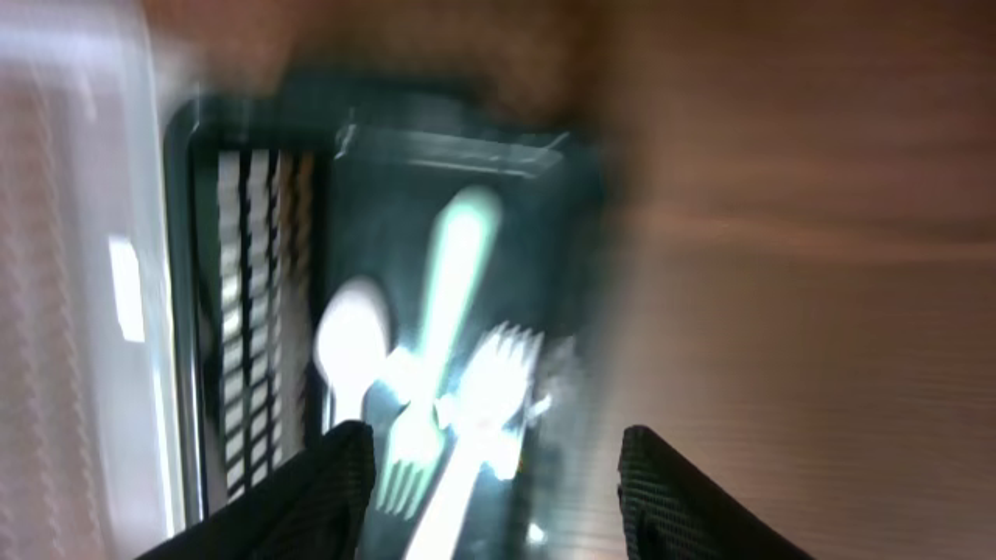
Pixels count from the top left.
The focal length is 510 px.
In the photo, the white spoon at (350, 339) is found to the left of the gripper.
Along the tool axis, the white spoon at (350, 339) sits beyond the tool tip by 6.0 in.
I need to move sideways to line up with the fork at (469, 220), and the move is 0.5 in left.
Moving straight along its axis, the tool tip reaches the level of the fork at (469, 220) after 6.3 in.
